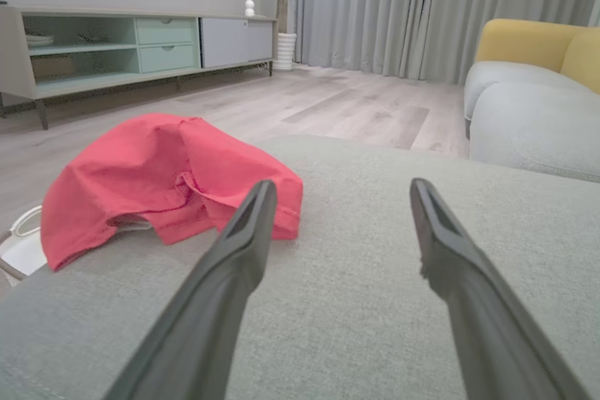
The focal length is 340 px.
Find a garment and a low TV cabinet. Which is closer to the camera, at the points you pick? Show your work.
Garment: at (165, 183), depth ~ 30.1 cm
Low TV cabinet: at (101, 45), depth ~ 164.5 cm
Depths: 30.1 < 164.5
Closer: garment
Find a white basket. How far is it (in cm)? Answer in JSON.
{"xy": [21, 248], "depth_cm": 58.9}
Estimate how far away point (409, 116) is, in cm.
222.4
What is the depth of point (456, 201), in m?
0.367
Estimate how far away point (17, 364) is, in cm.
20.1
